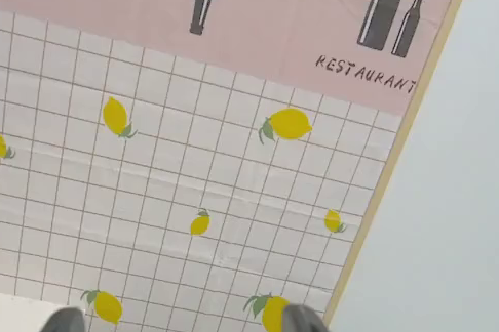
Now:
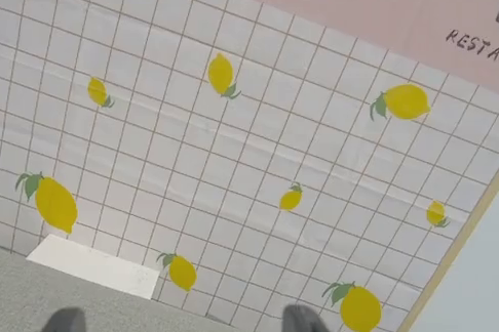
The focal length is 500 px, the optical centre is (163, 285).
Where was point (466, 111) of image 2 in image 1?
[344, 126]
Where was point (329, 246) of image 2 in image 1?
[242, 263]
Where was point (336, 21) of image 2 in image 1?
[215, 57]
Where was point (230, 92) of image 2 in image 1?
[127, 132]
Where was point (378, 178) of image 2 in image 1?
[276, 196]
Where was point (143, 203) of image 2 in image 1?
[59, 245]
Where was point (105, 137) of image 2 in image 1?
[11, 187]
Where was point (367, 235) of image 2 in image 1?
[274, 248]
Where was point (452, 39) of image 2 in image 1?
[321, 64]
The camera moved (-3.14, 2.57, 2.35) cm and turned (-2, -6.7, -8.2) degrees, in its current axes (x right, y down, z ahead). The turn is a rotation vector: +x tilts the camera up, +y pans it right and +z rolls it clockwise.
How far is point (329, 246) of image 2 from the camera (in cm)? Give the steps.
Same point in image 1: (242, 263)
Lens distortion: small
Corrected for the turn = (242, 263) rotated by (2, 6.7, 8.2) degrees = (307, 261)
Disparity in x = 307 - 329 = -22 px
Pixels from centre = 307 - 163 = 144 px
Depth = (focal length · move right - pixels from centre · move ahead) / disparity = (500 · (-3.14) - 144 · 2.35) / (-22) = (-1570 - 338.4) / (-22) = -1908.4 / (-22) = 86.7 cm
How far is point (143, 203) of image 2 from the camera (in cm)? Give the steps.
Same point in image 1: (59, 245)
Lens distortion: small
Corrected for the turn = (59, 245) rotated by (2, 6.7, 8.2) degrees = (126, 218)
Disparity in x = 126 - 143 = -17 px
Pixels from centre = 126 - 163 = -37 px
Depth = (focal length · move right - pixels from centre · move ahead) / disparity = (500 · (-3.14) - (-37) · 2.35) / (-17) = (-1570 - (-86.95)) / (-17) = -1483.05 / (-17) = 87.2 cm
